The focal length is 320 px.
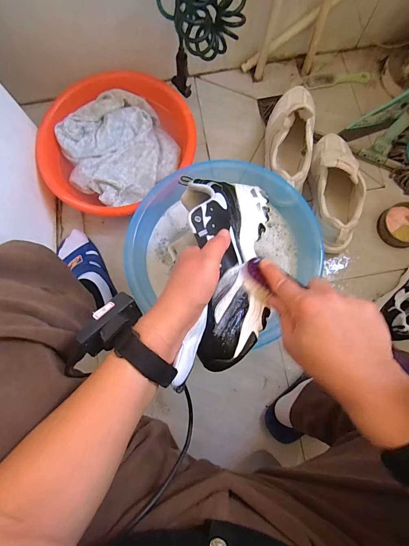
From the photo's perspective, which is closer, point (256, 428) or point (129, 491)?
point (129, 491)

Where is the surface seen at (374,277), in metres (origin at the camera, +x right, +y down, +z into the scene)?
(0.378, 0.010, 0.701)

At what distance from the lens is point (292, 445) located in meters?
0.64

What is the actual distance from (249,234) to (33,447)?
1.060 feet

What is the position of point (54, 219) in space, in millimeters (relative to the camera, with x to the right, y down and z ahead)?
(-350, -124, 737)

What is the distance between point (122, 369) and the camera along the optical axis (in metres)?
0.29

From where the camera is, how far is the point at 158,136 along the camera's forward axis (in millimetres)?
726

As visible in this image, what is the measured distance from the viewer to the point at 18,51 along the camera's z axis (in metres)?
0.63

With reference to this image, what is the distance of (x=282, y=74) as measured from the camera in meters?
0.82

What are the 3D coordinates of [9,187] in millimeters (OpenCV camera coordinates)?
(-376, -165, 607)

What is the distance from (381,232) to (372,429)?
564mm

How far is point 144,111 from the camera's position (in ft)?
2.37

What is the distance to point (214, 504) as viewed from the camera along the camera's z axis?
303 mm

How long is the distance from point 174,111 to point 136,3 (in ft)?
0.70

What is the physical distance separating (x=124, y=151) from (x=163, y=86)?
16.6 centimetres

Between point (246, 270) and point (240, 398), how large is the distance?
404 mm

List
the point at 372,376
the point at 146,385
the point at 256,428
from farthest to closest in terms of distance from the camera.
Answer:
the point at 256,428
the point at 146,385
the point at 372,376

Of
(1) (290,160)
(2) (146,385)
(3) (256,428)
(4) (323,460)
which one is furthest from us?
(1) (290,160)

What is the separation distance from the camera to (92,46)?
0.69m

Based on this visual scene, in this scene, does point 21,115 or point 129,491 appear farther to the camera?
point 21,115

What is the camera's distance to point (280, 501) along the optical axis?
31.4 cm

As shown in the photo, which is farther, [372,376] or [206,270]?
[206,270]

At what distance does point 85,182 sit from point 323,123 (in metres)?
0.60
